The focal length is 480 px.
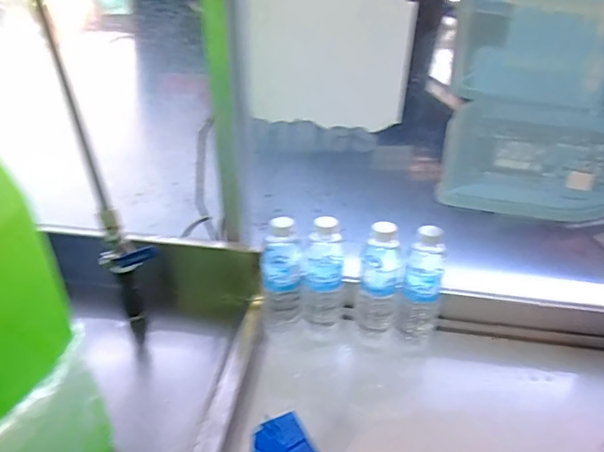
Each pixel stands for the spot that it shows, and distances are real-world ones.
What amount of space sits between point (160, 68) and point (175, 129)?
3.57 inches

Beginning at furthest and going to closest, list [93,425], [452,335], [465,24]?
[452,335]
[465,24]
[93,425]

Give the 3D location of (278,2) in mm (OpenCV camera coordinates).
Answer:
(-32, -303, 645)

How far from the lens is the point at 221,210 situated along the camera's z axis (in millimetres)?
758

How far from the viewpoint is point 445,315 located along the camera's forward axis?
0.763 m

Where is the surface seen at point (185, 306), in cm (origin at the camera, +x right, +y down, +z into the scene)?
(-19.8, 13.7, 80.8)

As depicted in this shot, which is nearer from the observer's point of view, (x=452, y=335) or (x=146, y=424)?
(x=146, y=424)

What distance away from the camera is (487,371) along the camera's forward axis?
0.732 metres

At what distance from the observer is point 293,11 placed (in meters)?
0.626

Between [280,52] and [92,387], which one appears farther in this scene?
[280,52]

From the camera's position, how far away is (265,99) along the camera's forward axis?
2.376 ft

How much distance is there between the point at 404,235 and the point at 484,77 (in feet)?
0.832

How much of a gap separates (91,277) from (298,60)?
1.513 ft

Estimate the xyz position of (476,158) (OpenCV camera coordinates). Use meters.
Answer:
(0.234, -0.090, 0.638)

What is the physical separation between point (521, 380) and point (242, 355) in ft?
1.382

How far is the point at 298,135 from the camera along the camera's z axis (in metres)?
0.667

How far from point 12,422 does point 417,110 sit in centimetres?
53.7

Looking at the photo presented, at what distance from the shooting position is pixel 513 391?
2.302 ft

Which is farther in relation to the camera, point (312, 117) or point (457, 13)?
point (312, 117)

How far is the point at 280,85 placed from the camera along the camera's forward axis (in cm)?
70.4

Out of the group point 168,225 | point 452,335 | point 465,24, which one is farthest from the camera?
point 168,225

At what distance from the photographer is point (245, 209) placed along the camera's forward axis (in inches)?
29.18

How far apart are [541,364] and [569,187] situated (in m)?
0.288
